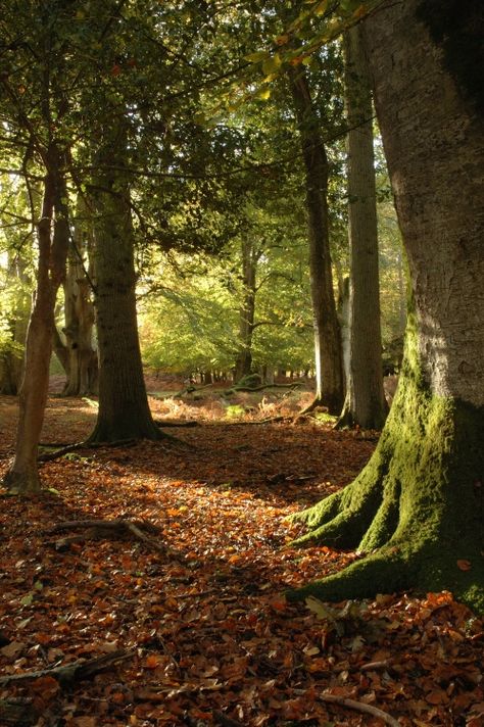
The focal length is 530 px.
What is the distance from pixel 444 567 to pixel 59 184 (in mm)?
5133

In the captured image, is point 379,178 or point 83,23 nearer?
point 83,23

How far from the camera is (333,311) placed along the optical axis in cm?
1229

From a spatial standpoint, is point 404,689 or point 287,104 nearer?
point 404,689

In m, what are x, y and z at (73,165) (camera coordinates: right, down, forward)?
(-1.82, -2.12, 5.74)

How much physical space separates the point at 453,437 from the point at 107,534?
3181mm

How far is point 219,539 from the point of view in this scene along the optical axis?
4.74 metres

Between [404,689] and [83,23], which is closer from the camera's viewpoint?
[404,689]

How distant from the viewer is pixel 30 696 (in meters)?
2.53

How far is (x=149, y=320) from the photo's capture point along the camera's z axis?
78.6ft

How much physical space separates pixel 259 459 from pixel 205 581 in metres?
4.45

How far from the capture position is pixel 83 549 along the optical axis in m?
4.58

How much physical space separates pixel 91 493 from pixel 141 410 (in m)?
3.20

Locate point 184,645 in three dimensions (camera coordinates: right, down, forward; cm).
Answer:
(-33, 160, 302)

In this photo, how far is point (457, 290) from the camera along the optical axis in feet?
11.3

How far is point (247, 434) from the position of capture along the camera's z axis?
10.9m

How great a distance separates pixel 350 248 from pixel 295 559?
286 inches

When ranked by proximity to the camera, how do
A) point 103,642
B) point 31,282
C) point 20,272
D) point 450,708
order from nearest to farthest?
point 450,708 < point 103,642 < point 31,282 < point 20,272

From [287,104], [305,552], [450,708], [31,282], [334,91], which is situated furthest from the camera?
[31,282]

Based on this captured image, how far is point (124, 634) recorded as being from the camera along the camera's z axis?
10.4ft

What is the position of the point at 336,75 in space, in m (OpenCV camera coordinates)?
(1.20, -3.65, 6.76)

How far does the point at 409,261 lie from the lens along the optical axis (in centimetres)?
384

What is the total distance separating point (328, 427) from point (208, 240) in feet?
17.8
